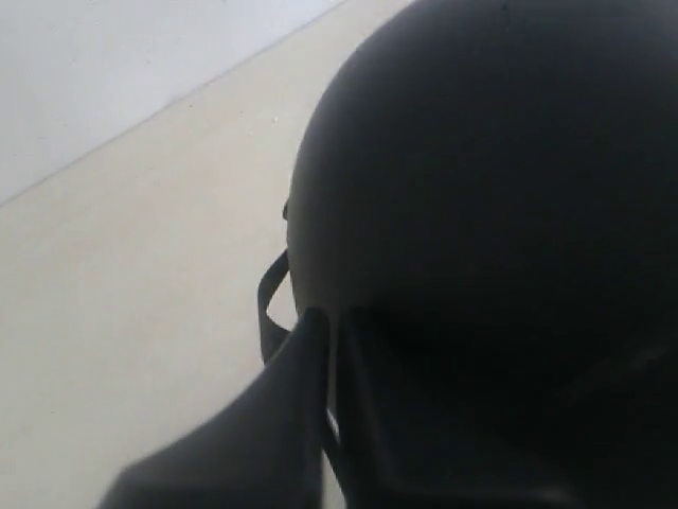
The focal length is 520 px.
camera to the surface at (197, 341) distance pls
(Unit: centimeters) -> 45.4 centimeters
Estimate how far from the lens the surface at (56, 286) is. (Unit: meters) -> 0.474 meters
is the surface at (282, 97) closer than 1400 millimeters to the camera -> yep
